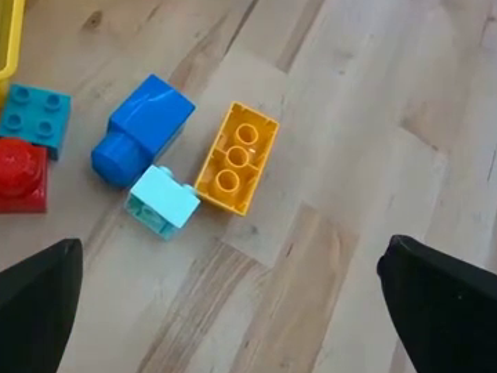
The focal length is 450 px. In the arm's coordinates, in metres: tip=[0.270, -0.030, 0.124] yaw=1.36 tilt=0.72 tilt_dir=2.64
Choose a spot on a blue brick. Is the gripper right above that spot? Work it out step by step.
Blue brick: pixel (35, 119)
Going straight down, the gripper lands at: (147, 297)
Error right in the image ≈ -0.065 m
Error up in the image ≈ 0.088 m
Image right, in the arm's axes = (cos(yaw), sin(yaw)) = (cos(1.36), sin(1.36)) = (0.209, 0.978)
Image up, in the arm's axes = (-sin(yaw), cos(yaw)) = (-0.978, 0.209)
Move = error right × image right + error up × image up = -0.065 × (0.209, 0.978) + 0.088 × (-0.978, 0.209) = (-0.100, -0.045) m
Target = tip + move = (0.270, -0.030) + (-0.100, -0.045) = (0.170, -0.075) m
Length of the move = √((-0.100)² + (-0.045)²) = 0.110 m
Lined up (within 0.02 m)? 0.110 ≥ 0.02, so no
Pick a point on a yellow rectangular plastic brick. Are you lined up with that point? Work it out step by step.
Yellow rectangular plastic brick: pixel (234, 166)
Going straight down, the gripper lands at: (147, 297)
Error right in the image ≈ 0.043 m
Error up in the image ≈ 0.071 m
Image right, in the arm's axes = (cos(yaw), sin(yaw)) = (cos(1.36), sin(1.36)) = (0.209, 0.978)
Image up, in the arm's axes = (-sin(yaw), cos(yaw)) = (-0.978, 0.209)
Move = error right × image right + error up × image up = 0.043 × (0.209, 0.978) + 0.071 × (-0.978, 0.209) = (-0.060, 0.057) m
Target = tip + move = (0.270, -0.030) + (-0.060, 0.057) = (0.210, 0.027) m
Length of the move = √((-0.060)² + 0.057²) = 0.083 m
Lined up (within 0.02 m)? 0.083 ≥ 0.02, so no
